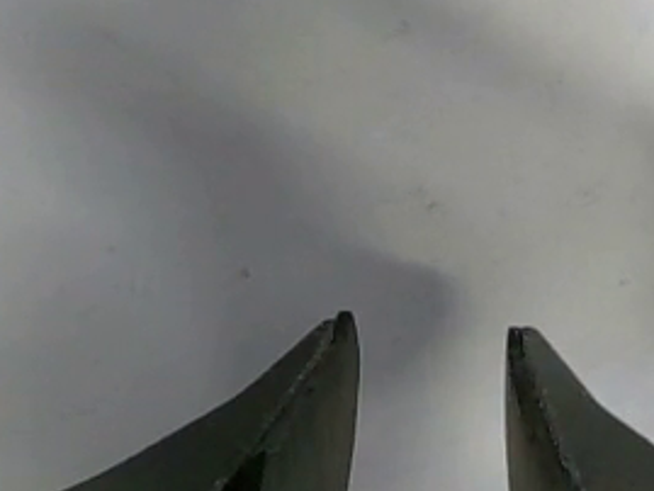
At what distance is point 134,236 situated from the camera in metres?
0.15

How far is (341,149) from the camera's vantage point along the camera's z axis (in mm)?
161

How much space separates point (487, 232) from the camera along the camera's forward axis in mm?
179

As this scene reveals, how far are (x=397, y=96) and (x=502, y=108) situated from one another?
0.02 m

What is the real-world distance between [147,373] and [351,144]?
0.168 feet

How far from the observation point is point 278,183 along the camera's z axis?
159 mm

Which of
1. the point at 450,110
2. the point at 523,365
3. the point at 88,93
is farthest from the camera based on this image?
the point at 450,110

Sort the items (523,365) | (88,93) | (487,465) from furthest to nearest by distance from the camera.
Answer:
(487,465)
(88,93)
(523,365)

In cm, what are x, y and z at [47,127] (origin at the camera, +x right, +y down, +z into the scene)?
(-3.9, -1.7, 14.3)

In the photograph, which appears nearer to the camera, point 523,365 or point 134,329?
point 523,365

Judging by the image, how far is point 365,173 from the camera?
164mm

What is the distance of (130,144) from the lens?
14.8 centimetres

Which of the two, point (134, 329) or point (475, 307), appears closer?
point (134, 329)

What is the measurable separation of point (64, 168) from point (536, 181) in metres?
0.08

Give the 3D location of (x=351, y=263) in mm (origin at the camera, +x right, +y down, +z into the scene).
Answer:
(5, 3, 171)

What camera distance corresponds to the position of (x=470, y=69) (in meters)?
0.16

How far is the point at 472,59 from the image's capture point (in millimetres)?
163

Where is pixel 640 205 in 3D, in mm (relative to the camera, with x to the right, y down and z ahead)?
(65, -8, 191)

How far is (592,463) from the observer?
0.09 meters

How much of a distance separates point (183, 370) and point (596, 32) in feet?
0.31

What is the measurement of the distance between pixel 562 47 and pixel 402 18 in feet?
0.11

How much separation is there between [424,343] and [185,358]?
46mm
